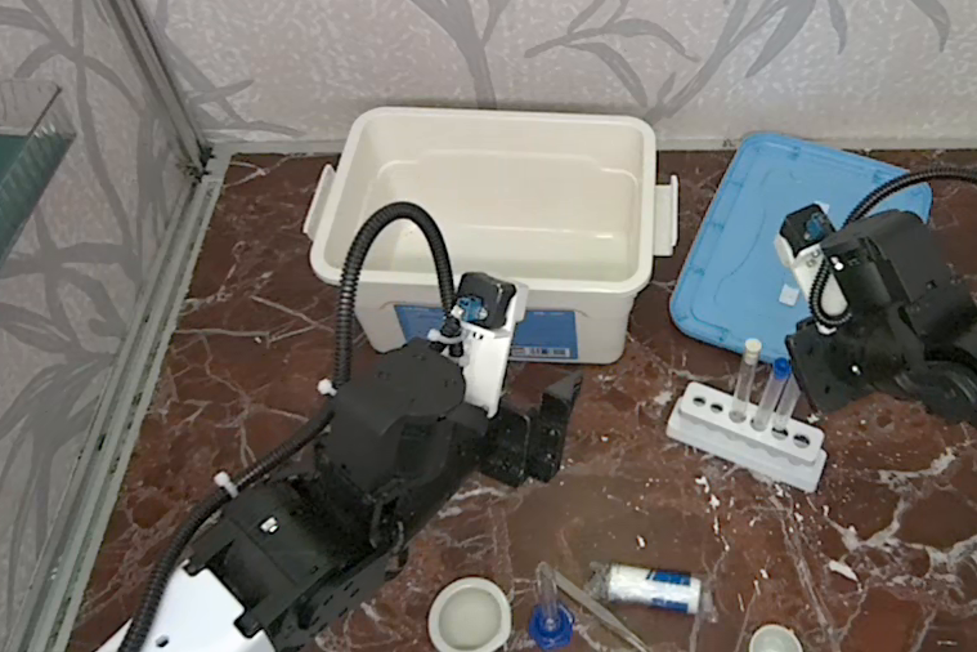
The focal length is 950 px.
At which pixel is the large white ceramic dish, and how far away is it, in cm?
(470, 619), 85.2 cm
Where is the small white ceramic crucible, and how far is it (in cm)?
(776, 651), 83.8 cm
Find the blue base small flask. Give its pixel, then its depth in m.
(551, 626), 0.859 m
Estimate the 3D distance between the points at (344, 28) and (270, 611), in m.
0.806
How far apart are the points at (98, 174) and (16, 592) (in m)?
0.443
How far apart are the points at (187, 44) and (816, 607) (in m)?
0.950
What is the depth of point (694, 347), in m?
1.056
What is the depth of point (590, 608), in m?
0.866
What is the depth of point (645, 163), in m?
0.997
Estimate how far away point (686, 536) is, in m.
0.915
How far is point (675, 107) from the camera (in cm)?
125.0
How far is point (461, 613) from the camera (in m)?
0.853
